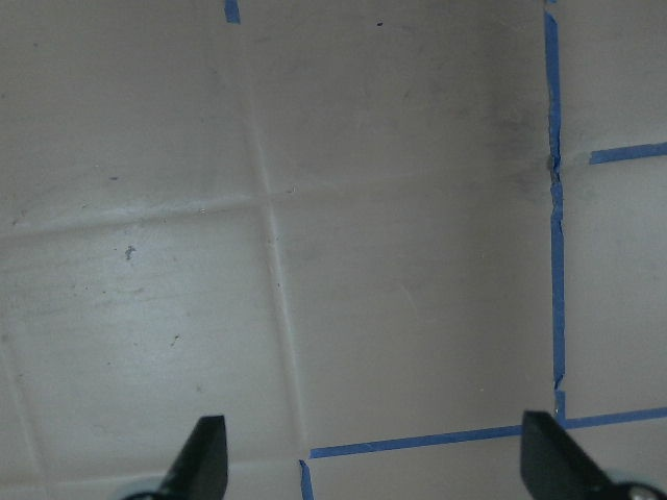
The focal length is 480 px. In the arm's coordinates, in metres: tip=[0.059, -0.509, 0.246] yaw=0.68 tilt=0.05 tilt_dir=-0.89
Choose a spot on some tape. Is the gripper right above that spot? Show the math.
Tape: at (644, 150)
Spot straight below the gripper: (350, 269)
Offset right in the picture ≈ 0.240 m
Offset up in the picture ≈ 0.094 m
Picture right, in the arm's axes = (cos(yaw), sin(yaw)) = (cos(0.68), sin(0.68)) = (0.778, 0.629)
Picture up, in the arm's axes = (-sin(yaw), cos(yaw)) = (-0.629, 0.778)
Move = offset right × picture right + offset up × picture up = 0.240 × (0.778, 0.629) + 0.094 × (-0.629, 0.778) = (0.128, 0.224) m
Target = tip + move = (0.059, -0.509) + (0.128, 0.224) = (0.187, -0.285) m
Length of the move = √(0.128² + 0.224²) = 0.258 m
Lined up (within 0.02 m)? 0.258 ≥ 0.02, so no
